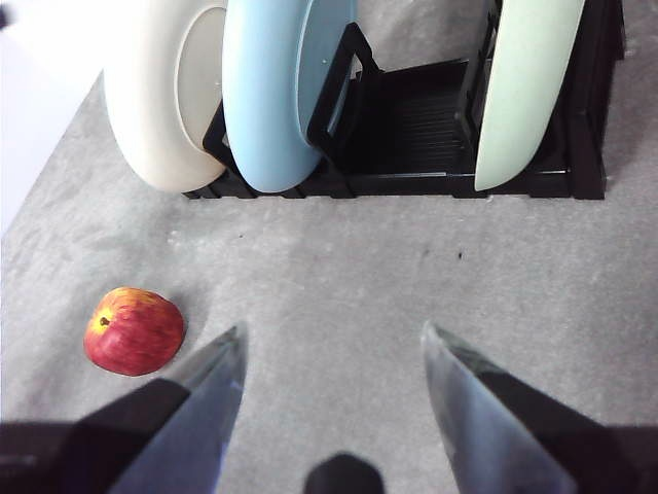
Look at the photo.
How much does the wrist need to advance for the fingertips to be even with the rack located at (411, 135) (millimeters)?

261 mm.

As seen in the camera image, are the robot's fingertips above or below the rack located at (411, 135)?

Below.

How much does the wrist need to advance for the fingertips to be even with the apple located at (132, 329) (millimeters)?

205 mm.

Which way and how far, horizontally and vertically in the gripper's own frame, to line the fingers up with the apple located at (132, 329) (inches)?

6.4 in to the left and 4.8 in down.

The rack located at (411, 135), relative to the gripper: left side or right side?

Right.

